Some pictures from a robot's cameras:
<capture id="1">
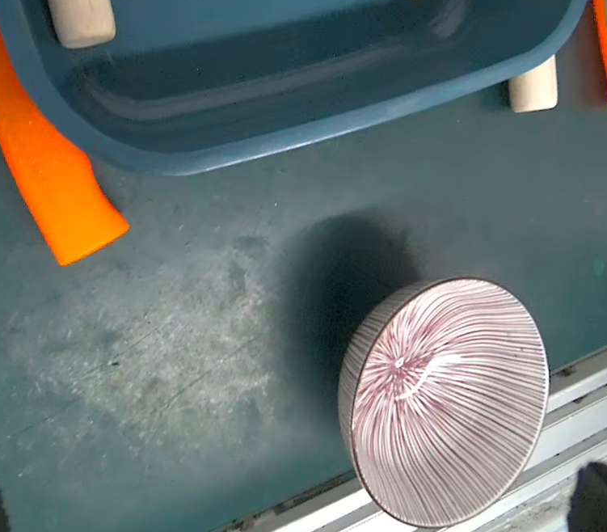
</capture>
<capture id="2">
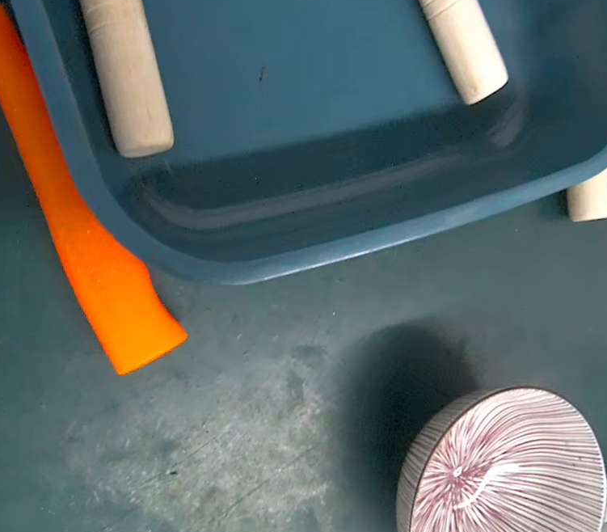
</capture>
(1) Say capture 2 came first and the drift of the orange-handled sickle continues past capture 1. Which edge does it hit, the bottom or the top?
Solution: The top.
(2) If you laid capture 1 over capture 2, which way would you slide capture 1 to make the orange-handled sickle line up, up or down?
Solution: Down.
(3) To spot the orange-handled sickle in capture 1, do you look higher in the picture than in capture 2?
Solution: Yes.
